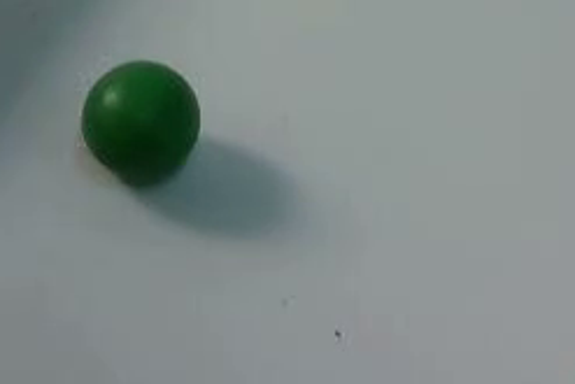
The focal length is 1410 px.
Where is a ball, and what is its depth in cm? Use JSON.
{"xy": [143, 122], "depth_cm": 51.6}
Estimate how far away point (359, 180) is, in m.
0.542
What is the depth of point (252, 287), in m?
0.505
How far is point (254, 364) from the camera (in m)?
0.482
